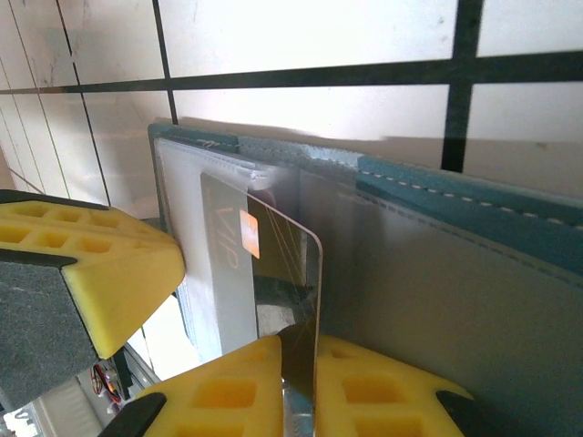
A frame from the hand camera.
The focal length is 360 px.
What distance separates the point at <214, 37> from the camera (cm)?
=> 9.9
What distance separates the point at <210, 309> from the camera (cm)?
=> 12.7
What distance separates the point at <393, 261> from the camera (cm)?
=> 7.1
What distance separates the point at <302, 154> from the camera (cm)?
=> 8.5
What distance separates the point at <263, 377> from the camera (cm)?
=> 6.9
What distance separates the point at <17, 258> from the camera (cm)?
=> 9.9
